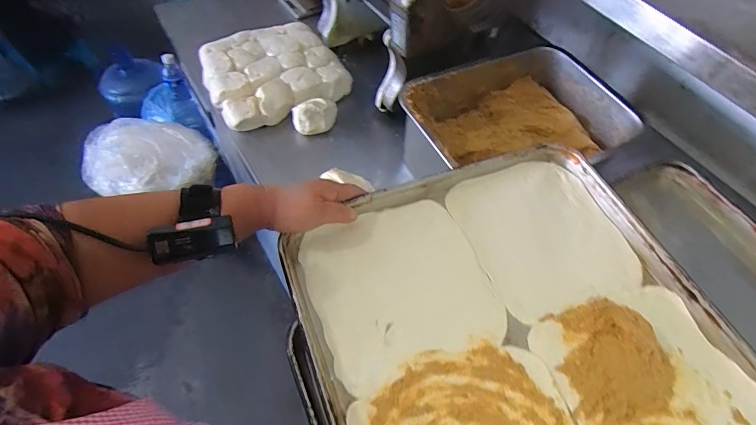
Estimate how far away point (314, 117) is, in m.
0.734
